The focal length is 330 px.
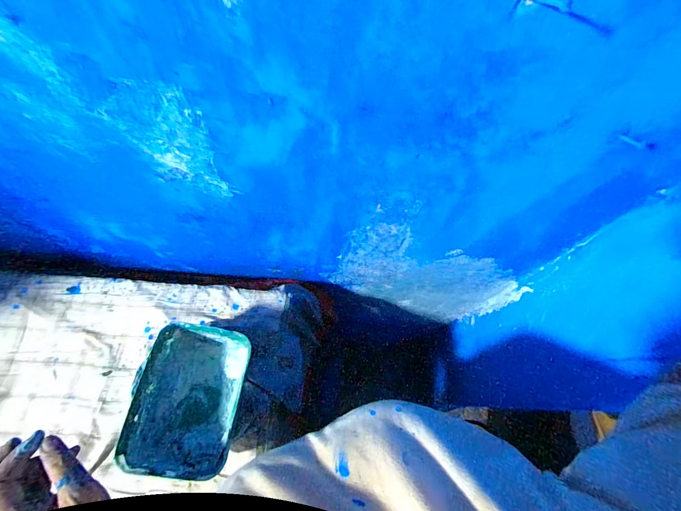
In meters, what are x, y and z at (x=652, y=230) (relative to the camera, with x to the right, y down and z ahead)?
(0.404, -0.033, 0.432)

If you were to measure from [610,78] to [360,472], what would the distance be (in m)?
0.403

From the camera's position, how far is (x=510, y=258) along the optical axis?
0.631 m

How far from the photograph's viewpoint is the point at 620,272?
1.560 feet

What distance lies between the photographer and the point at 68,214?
597 millimetres

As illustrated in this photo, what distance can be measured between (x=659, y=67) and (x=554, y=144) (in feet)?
0.321

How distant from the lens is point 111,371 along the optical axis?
2.001 ft

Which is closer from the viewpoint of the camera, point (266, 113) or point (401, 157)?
point (266, 113)

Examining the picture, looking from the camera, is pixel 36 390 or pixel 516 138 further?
pixel 36 390

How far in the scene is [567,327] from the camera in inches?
22.74

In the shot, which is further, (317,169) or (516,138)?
(317,169)

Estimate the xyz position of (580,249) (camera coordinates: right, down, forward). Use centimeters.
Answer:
(39.5, -0.9, 54.9)

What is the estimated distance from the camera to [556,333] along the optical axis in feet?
1.985

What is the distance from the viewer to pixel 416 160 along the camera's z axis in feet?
1.327

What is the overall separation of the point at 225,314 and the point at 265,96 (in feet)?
1.449

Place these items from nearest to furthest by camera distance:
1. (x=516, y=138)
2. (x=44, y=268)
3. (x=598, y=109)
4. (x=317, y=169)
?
(x=598, y=109)
(x=516, y=138)
(x=317, y=169)
(x=44, y=268)

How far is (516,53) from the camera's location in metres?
0.280

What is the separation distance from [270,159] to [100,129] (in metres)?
0.195

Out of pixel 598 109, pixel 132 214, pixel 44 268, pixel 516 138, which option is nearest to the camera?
pixel 598 109

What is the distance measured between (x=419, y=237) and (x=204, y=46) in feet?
1.337

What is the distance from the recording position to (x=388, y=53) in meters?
0.285

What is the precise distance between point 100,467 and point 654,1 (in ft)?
2.867

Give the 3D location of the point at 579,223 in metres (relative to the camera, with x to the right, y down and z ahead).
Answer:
(0.368, -0.049, 0.513)
